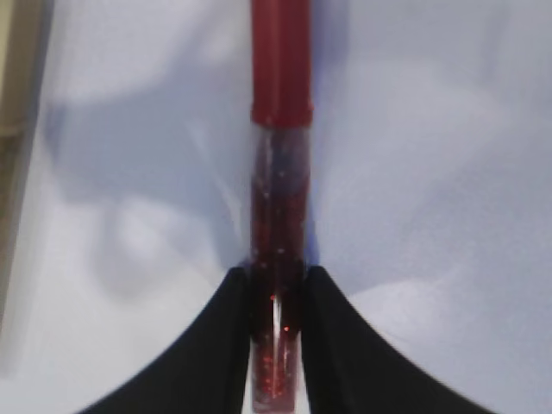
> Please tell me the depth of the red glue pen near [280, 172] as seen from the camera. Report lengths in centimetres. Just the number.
9.7
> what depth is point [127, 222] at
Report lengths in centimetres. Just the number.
11.8
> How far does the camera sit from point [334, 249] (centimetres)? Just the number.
11.9
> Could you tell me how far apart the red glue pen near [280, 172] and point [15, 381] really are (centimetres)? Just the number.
12.7
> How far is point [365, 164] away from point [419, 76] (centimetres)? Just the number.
2.4
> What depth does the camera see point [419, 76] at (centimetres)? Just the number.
9.8
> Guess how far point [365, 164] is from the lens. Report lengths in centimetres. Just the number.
10.7
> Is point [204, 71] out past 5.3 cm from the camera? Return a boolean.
True
